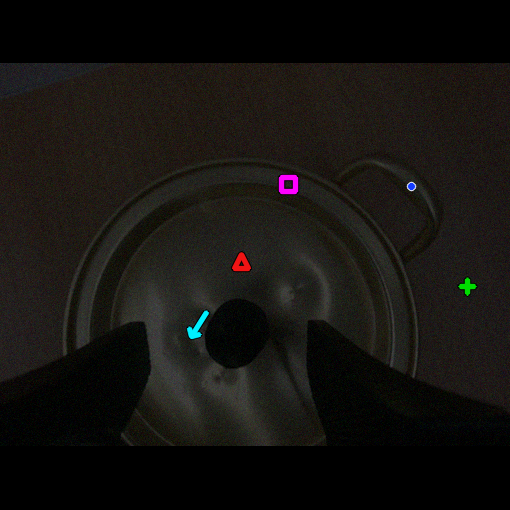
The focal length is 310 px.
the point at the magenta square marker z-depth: 0.157 metres
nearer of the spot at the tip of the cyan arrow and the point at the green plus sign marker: the spot at the tip of the cyan arrow
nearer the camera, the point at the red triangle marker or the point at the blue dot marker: the point at the blue dot marker
